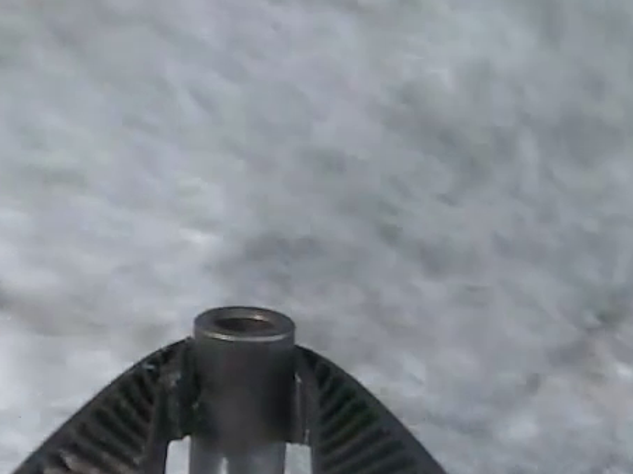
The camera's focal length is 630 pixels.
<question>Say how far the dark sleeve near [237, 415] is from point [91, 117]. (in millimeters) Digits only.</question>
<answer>65</answer>
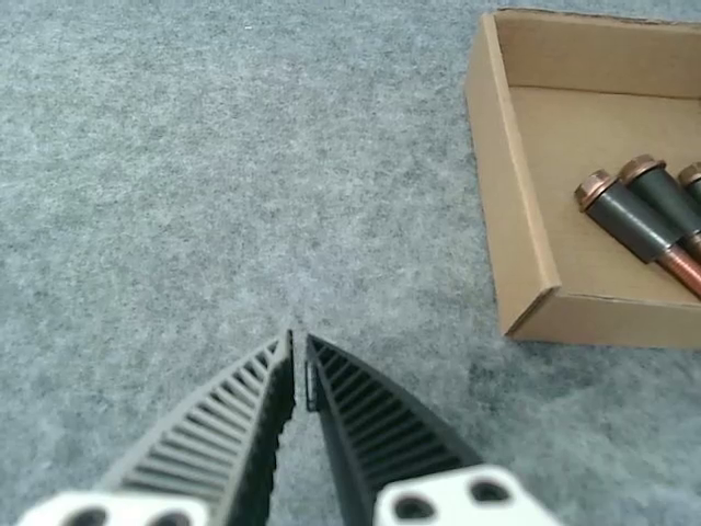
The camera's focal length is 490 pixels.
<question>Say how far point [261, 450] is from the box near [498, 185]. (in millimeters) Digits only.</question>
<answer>151</answer>
